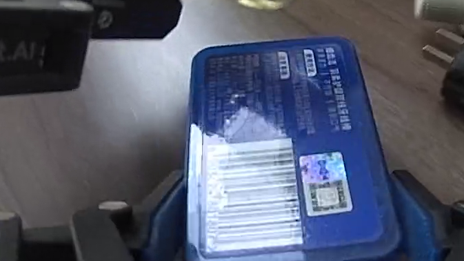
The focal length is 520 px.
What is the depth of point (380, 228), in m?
0.113
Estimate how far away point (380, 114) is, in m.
0.206
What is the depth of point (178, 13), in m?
0.161
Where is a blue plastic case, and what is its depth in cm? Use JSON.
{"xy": [294, 227], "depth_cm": 11.4}
